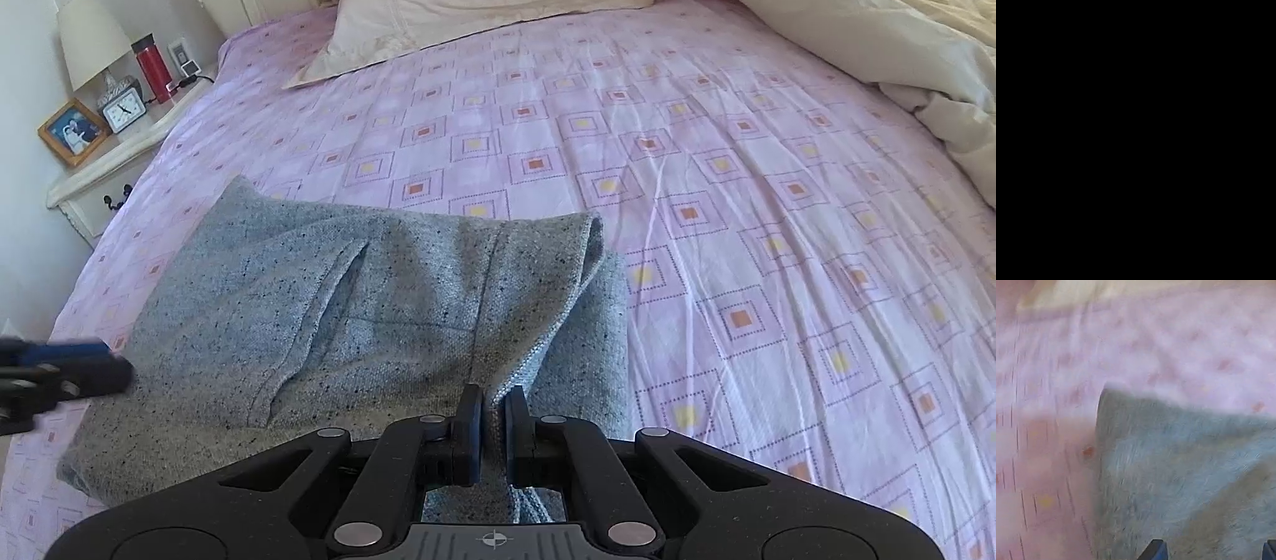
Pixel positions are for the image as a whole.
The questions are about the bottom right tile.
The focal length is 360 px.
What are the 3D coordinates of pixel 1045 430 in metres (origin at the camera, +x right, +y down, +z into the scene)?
(-0.087, 0.009, 0.345)

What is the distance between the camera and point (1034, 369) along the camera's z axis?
43.6 cm

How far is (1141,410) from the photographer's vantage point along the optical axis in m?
0.30

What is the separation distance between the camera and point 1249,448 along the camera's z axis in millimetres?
265

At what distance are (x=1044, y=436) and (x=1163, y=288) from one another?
0.42 m

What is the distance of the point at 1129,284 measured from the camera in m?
0.63

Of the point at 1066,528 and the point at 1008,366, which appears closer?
the point at 1066,528

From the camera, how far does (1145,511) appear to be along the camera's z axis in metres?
0.23

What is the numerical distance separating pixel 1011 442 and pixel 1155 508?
17.0cm

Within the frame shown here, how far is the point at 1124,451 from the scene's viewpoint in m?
0.27

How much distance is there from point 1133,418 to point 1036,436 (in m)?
0.10

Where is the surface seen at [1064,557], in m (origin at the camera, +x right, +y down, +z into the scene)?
(-0.051, 0.090, 0.231)

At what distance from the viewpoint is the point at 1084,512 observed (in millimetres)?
263

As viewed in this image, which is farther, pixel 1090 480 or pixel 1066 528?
pixel 1090 480

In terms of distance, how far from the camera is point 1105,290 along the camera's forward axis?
615 millimetres

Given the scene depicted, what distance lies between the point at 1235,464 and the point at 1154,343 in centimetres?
25.8
